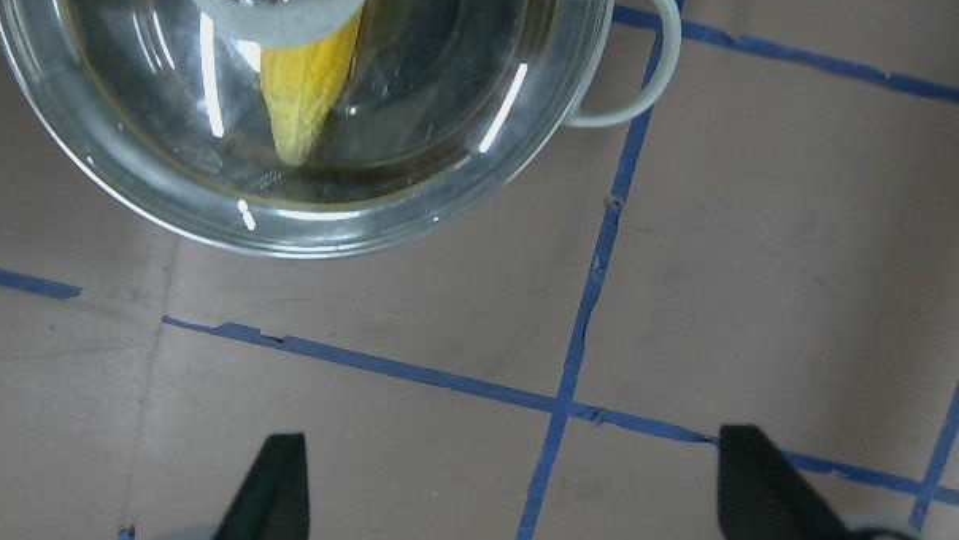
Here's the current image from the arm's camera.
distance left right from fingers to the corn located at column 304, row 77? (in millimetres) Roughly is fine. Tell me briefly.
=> For the corn located at column 304, row 77: 81 mm to the left.
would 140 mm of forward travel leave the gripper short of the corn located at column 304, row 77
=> Yes.
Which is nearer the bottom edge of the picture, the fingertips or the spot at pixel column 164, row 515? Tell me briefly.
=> The spot at pixel column 164, row 515 is closer to the bottom edge than the fingertips.
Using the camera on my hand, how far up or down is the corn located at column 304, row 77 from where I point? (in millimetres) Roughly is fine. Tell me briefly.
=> Approximately 87 mm up.
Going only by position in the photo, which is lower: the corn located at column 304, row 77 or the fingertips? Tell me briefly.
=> The fingertips are lower in the photo.
